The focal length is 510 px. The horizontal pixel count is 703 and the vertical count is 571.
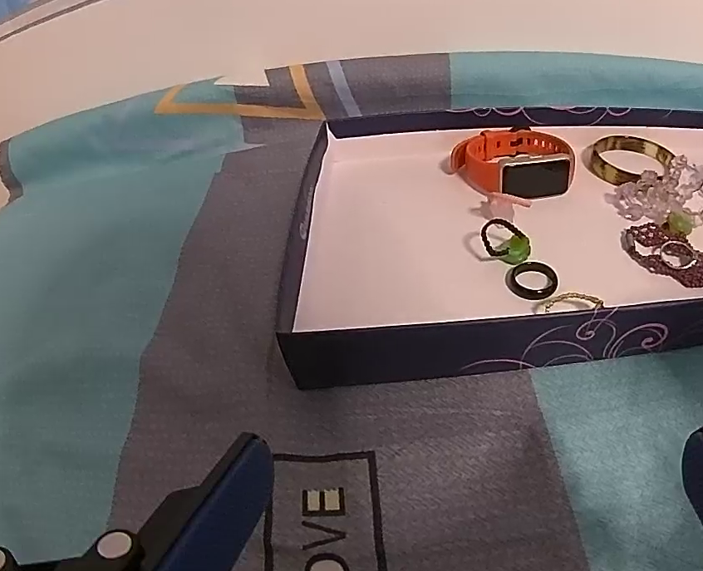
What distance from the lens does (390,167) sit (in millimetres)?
316

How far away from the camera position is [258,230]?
0.284 meters

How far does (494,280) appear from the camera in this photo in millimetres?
227

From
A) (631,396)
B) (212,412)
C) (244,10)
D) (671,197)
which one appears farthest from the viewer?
(244,10)

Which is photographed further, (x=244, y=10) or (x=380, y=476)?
(x=244, y=10)

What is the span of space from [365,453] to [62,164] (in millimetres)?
405

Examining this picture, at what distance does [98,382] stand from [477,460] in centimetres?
17.1

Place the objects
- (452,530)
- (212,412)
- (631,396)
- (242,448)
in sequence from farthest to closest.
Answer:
(212,412) > (631,396) > (452,530) > (242,448)

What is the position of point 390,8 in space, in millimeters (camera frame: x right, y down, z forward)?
(20, -212, 352)

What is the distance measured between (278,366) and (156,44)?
0.320 meters

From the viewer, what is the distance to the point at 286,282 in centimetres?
20.3

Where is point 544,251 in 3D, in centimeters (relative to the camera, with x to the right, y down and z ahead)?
(9.5, -1.7, 23.8)

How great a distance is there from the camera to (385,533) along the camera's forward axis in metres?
0.151

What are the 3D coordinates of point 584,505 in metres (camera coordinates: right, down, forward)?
(0.073, 0.074, 0.144)

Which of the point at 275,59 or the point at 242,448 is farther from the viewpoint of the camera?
the point at 275,59

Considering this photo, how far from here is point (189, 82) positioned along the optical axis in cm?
39.1

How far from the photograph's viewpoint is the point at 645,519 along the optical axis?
0.134m

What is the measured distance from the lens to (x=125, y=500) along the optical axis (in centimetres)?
17.1

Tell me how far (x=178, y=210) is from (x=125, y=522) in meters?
0.206

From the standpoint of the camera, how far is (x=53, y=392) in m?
0.215

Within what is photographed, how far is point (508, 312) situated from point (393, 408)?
6.7 centimetres

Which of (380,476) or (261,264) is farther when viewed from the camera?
(261,264)

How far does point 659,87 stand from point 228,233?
351 millimetres
